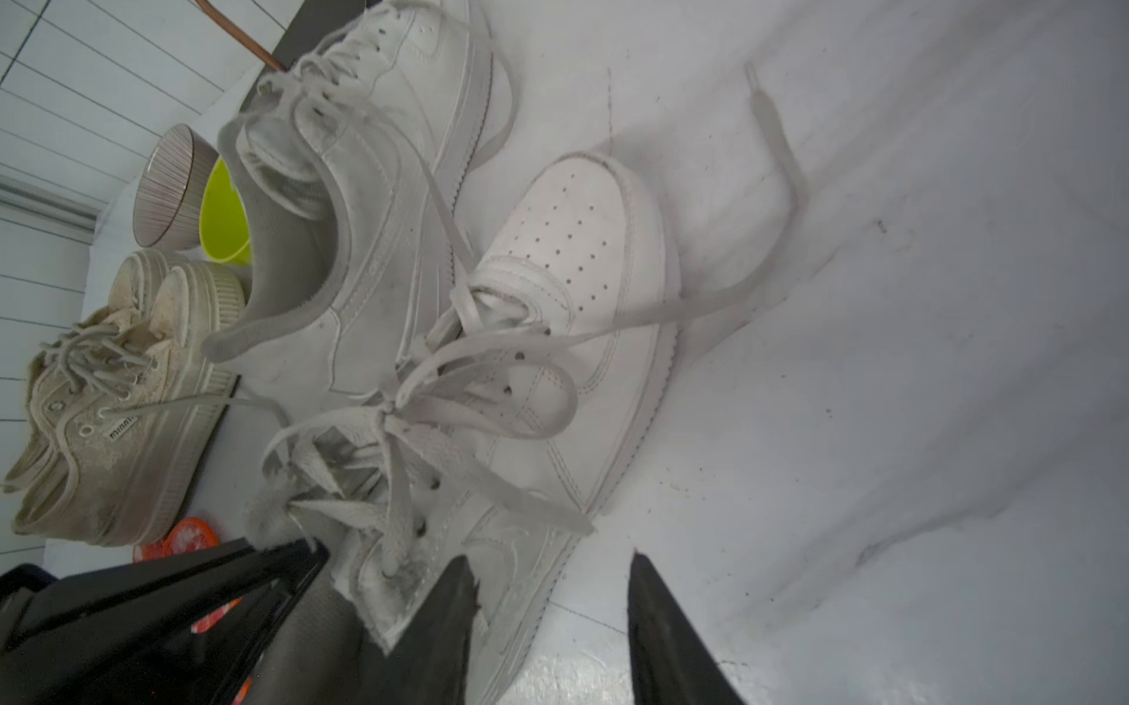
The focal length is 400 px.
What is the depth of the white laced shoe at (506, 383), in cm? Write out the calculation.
Physical size: about 19.6 cm
Edges: (358, 611), (640, 180)
Size in pixels = sqrt((640 - 358)^2 + (611 - 180)^2) = 515 px
Depth = focal length * physical size / size in pixels = 400 * 19.6 / 515 = 15.2 cm
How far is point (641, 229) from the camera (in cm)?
17.3
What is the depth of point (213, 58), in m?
0.454
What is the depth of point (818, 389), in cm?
16.7
